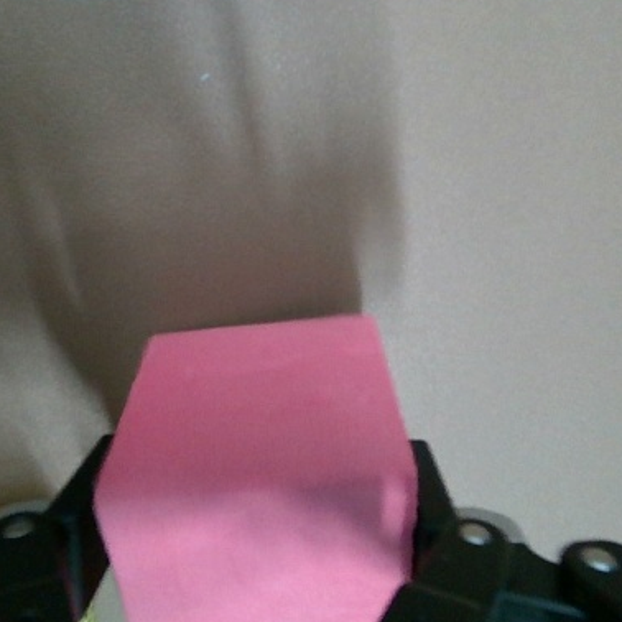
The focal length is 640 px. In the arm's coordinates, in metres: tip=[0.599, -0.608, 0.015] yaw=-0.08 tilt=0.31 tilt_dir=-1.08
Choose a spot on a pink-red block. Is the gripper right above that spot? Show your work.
Pink-red block: at (260, 487)
Where the gripper would land: (255, 437)
Error right in the image ≈ -0.005 m
Error up in the image ≈ 0.036 m, ignoring height (the point only appears below the landing spot because of the viewpoint)
Image right, in the arm's axes = (cos(yaw), sin(yaw)) = (cos(-0.08), sin(-0.08)) = (0.997, -0.080)
Image up, in the arm's axes = (-sin(yaw), cos(yaw)) = (0.080, 0.997)
Move = error right · image right + error up · image up = -0.005 · (0.997, -0.080) + 0.036 · (0.080, 0.997) = (-0.002, 0.036) m
New position = tip + move = (0.599, -0.608) + (-0.002, 0.036) = (0.597, -0.572) m
Distance to move = √((-0.002)² + 0.036²) = 0.036 m
Lined up (within 0.02 m)? 0.036 ≥ 0.02, so no
